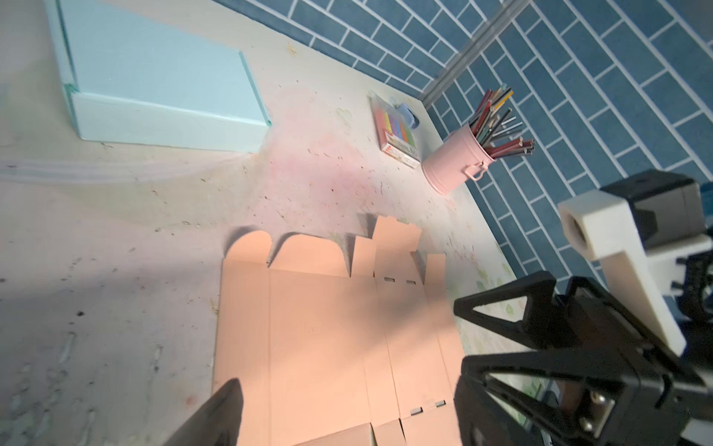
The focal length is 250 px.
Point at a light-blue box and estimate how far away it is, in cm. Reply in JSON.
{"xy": [157, 86], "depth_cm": 21.1}
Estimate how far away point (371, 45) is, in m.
0.580
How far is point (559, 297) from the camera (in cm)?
21.3
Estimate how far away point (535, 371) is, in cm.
14.7
